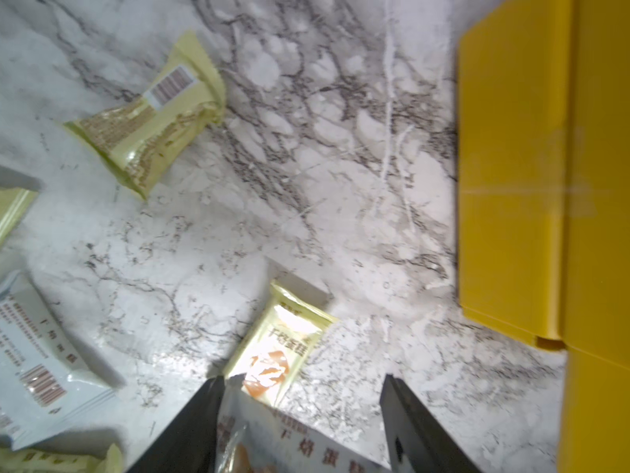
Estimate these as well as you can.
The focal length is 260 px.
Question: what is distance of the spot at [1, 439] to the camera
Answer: about 5.4 in

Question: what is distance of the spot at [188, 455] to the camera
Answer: about 2.5 in

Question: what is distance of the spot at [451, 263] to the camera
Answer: about 9.1 in

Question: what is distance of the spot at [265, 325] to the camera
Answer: about 6.5 in

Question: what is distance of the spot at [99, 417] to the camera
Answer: about 5.9 in

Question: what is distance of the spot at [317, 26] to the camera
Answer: about 7.1 in

